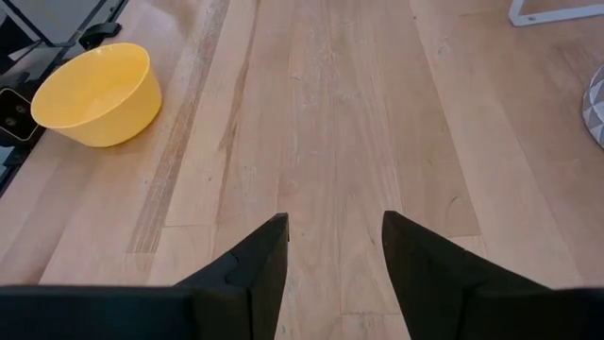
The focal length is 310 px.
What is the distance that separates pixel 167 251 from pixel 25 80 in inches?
11.41

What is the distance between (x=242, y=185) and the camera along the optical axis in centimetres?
25.4

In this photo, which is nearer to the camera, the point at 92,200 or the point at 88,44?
the point at 92,200

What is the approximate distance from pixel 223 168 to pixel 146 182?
2.84 inches

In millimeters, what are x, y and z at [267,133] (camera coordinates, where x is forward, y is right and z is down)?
(281, -33, -35)

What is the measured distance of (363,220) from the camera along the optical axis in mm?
219

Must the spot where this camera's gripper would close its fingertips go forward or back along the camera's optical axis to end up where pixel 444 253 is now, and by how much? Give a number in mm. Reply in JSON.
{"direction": "back", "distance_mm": 37}

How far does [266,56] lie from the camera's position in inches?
13.69

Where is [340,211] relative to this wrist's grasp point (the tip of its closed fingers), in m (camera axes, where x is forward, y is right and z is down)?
(0.117, 0.017, 0.010)

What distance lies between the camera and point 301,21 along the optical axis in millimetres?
375

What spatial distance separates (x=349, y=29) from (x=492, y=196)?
238 mm

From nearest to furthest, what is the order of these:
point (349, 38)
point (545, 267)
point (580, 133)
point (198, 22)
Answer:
point (545, 267)
point (580, 133)
point (349, 38)
point (198, 22)

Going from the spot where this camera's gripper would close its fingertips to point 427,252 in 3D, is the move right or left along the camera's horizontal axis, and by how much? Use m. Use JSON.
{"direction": "right", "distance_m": 0.019}

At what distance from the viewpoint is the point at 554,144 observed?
0.226m

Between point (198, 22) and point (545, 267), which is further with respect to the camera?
point (198, 22)

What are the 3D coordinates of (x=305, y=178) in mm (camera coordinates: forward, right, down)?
(248, 2, 5)

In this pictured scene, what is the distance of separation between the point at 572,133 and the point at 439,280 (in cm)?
24.1

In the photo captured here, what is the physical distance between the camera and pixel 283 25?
376mm

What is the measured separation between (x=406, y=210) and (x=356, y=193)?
0.038m

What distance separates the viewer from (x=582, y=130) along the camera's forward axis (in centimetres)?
22.8

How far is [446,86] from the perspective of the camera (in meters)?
0.275

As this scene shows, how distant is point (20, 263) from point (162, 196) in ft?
0.407

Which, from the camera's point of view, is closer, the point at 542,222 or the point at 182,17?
the point at 542,222

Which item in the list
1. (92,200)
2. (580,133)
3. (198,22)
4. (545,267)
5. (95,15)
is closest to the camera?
(545,267)

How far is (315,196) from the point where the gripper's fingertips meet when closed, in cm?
12.7

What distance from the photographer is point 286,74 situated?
324 millimetres

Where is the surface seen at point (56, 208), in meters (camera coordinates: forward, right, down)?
(0.276, -0.225, 0.033)
